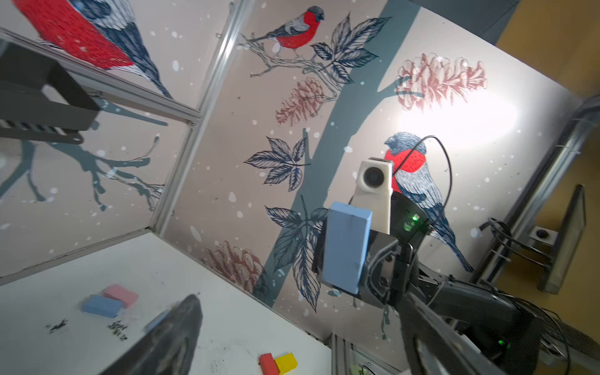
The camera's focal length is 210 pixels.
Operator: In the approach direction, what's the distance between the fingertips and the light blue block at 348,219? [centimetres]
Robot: about 5.7 cm
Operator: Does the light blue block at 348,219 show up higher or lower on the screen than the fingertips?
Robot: higher
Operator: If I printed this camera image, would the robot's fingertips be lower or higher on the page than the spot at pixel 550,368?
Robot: higher
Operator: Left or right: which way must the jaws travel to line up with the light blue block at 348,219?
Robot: right
